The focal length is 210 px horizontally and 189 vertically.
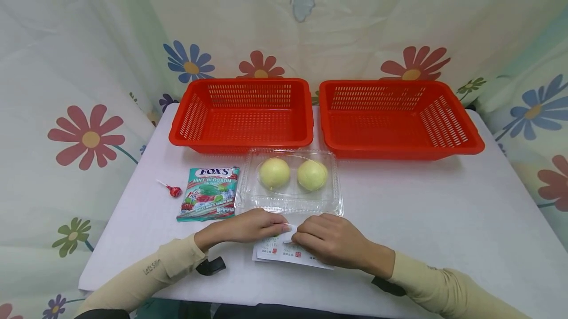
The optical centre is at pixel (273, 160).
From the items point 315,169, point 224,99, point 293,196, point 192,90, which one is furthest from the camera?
point 224,99

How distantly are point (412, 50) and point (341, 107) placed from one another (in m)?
0.23

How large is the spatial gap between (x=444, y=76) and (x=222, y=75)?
2.069 feet

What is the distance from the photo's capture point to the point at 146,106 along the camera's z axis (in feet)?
2.33

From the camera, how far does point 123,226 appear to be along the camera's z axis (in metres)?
0.50

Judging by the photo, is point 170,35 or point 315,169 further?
point 170,35

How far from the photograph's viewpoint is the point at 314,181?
472 millimetres

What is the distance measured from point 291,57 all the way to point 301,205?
1.456 feet

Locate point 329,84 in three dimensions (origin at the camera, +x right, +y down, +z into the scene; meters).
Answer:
(0.160, -0.239, 0.599)

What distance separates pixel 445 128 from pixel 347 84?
283 mm

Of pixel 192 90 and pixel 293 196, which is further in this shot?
pixel 192 90

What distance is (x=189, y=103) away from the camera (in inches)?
23.05

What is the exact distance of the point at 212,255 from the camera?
17.94 inches

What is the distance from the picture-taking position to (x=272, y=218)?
390 mm

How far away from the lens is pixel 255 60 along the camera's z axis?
603 millimetres

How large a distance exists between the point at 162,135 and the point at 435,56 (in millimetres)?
797

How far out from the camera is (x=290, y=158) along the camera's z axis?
607mm

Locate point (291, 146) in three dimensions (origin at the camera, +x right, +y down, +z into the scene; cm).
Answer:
(4.5, -3.6, 50.4)

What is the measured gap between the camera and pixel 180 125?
537 mm

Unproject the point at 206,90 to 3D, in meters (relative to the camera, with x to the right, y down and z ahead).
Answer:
(-0.210, -0.245, 0.665)

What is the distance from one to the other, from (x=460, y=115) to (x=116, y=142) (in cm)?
88.5

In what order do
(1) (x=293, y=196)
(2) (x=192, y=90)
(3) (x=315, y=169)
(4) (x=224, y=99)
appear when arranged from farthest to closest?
(4) (x=224, y=99) → (2) (x=192, y=90) → (1) (x=293, y=196) → (3) (x=315, y=169)

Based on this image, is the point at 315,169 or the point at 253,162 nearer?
the point at 315,169
